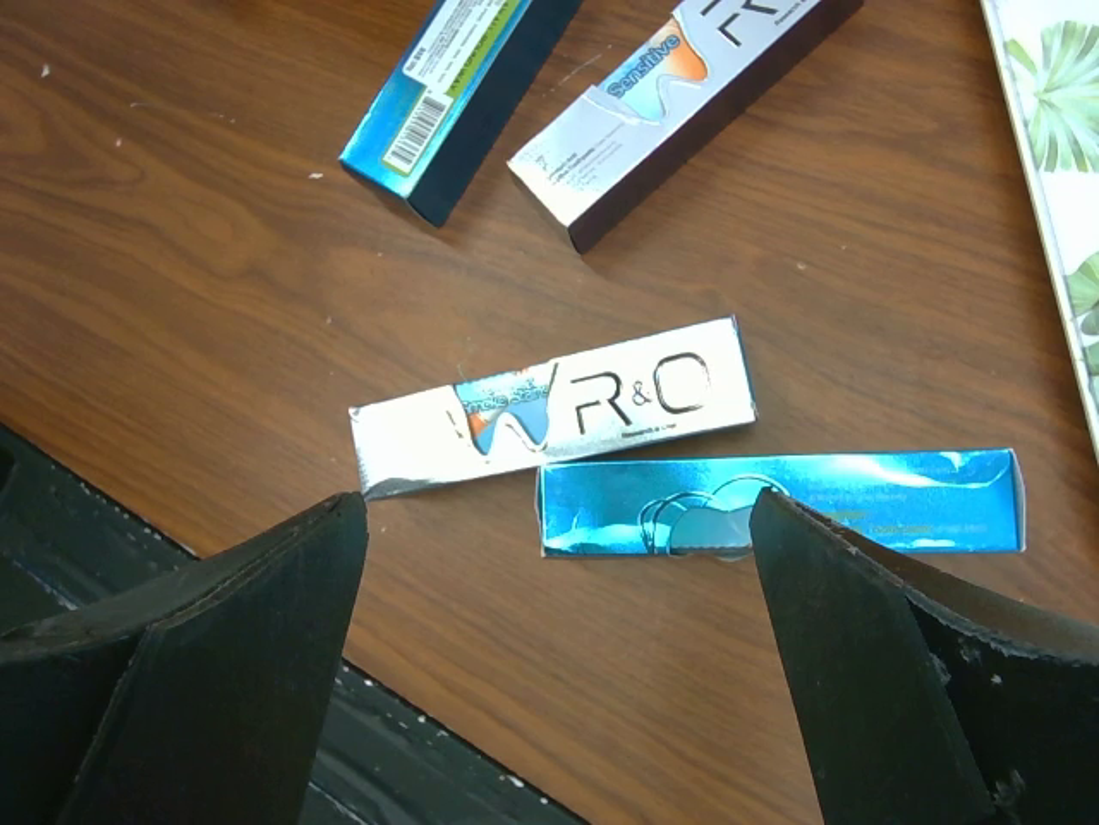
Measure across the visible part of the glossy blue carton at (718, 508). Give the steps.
Real size ≈ 18.7 cm
Opposite edges: (540, 514), (1024, 500)
Size in pixels = √((1024 − 540)² + (514 − 500)²) = 484 px
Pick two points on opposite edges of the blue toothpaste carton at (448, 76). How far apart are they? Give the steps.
Real size ≈ 5.9 cm
Opposite edges: (407, 51), (509, 114)
Size in pixels = √((509 − 407)² + (114 − 51)²) = 120 px
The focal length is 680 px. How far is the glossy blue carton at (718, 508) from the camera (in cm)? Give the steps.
Depth = focal length × real size ÷ size in pixels = 680 × 18.7 ÷ 484 = 26.3 cm
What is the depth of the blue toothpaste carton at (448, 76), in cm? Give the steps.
Depth = focal length × real size ÷ size in pixels = 680 × 5.9 ÷ 120 = 33.4 cm
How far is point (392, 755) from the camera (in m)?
0.343
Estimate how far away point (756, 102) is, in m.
0.336
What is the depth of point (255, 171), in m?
0.402
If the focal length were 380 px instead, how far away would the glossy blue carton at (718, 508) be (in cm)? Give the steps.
Depth = focal length × real size ÷ size in pixels = 380 × 18.7 ÷ 484 = 14.7 cm
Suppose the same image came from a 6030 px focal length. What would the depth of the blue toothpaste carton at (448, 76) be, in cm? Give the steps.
Depth = focal length × real size ÷ size in pixels = 6030 × 5.9 ÷ 120 = 296.5 cm
